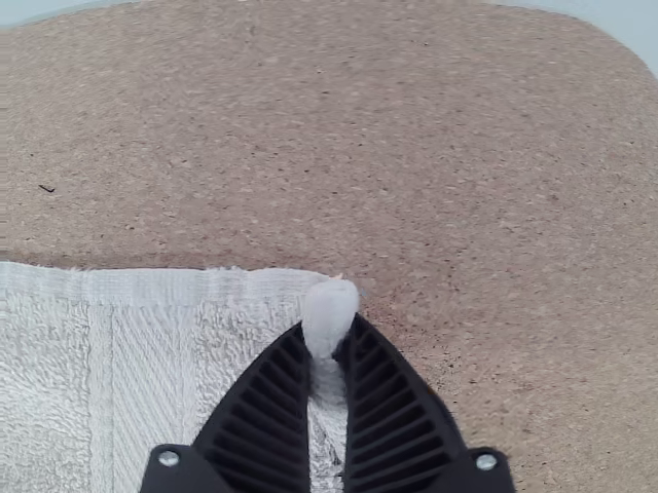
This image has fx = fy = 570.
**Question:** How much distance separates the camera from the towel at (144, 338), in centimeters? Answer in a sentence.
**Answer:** The towel at (144, 338) lies at roughly 12.9 cm from the camera.

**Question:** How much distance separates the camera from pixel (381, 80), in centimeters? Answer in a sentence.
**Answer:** Pixel (381, 80) lies at roughly 13.7 cm from the camera.

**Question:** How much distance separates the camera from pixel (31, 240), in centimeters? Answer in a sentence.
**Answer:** Pixel (31, 240) lies at roughly 13.2 cm from the camera.

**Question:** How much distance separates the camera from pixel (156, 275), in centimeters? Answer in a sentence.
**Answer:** Pixel (156, 275) lies at roughly 13.0 cm from the camera.

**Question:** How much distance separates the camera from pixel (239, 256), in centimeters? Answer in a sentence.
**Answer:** Pixel (239, 256) lies at roughly 13.1 cm from the camera.

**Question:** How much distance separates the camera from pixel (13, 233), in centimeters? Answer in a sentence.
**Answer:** Pixel (13, 233) lies at roughly 13.2 cm from the camera.

